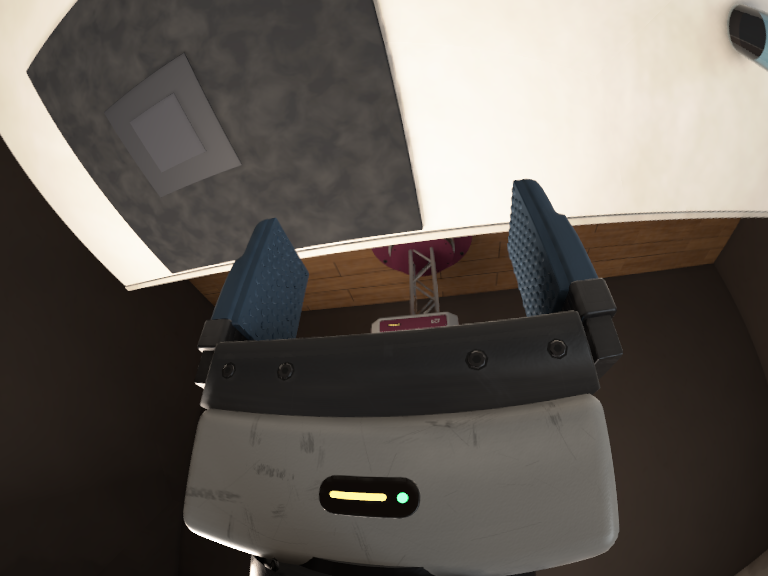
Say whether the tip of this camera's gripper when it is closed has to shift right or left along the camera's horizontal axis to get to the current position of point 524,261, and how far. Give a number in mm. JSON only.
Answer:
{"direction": "right", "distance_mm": 45}

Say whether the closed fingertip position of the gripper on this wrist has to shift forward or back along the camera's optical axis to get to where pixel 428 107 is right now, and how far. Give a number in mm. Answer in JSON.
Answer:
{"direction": "forward", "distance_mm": 236}

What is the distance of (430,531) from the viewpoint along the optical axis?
42 mm

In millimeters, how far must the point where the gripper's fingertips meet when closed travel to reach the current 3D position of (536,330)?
80

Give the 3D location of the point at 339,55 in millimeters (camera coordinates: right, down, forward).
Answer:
(-53, -278, 300)

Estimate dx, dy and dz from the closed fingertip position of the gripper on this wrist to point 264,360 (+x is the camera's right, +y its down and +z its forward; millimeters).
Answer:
(-35, 42, -57)

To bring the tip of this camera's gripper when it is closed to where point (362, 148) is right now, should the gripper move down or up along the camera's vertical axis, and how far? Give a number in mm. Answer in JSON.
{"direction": "up", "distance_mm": 171}

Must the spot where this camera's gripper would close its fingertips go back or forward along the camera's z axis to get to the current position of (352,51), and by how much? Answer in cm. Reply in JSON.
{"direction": "forward", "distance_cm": 16.7}

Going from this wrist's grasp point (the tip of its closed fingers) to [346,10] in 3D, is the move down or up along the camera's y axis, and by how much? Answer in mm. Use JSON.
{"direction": "up", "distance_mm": 289}

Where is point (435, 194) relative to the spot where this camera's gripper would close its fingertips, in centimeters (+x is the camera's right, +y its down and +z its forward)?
(7.7, -12.6, 35.2)

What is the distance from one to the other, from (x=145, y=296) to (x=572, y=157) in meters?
2.251

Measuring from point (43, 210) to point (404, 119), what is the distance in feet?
6.128

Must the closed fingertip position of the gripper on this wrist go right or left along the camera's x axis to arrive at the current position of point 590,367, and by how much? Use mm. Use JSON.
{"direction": "right", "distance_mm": 37}

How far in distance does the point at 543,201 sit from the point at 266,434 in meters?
0.106

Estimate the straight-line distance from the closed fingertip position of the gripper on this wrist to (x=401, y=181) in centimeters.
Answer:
35.1

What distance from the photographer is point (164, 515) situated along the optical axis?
132.5 cm

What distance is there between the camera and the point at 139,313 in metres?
1.576

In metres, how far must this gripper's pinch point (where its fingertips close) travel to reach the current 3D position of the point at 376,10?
0.324

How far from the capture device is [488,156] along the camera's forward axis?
0.419 meters

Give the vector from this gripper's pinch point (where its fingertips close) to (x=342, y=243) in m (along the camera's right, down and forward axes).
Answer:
(-0.083, -0.059, 0.451)
